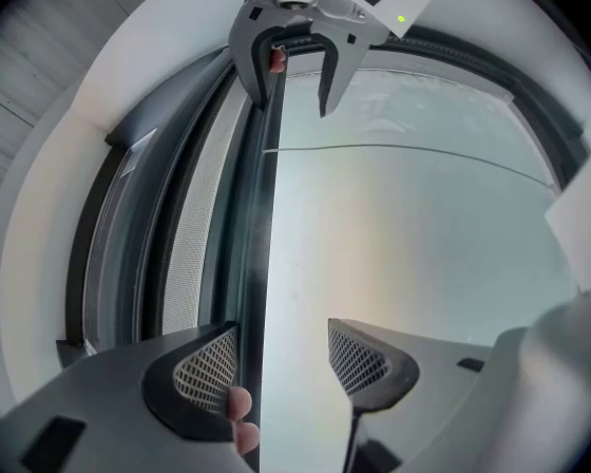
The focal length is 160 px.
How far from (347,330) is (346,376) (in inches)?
1.11

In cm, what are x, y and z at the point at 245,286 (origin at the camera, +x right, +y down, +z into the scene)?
(-3.1, 3.1, 9.2)

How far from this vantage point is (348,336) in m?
0.071

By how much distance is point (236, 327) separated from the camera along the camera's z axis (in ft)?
0.267

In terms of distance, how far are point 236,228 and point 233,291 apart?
4.1 centimetres

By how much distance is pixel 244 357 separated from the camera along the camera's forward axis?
79mm

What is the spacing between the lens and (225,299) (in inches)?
3.47

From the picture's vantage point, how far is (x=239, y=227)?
100 millimetres

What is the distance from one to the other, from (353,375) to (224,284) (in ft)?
0.295

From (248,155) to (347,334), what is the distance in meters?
0.137

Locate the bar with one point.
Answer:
(252,245)

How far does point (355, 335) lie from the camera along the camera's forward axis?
0.221 feet

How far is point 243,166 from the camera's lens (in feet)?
0.366

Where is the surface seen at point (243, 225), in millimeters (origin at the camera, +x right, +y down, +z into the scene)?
(-34, -8, 101)

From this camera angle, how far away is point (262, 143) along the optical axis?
0.390 feet
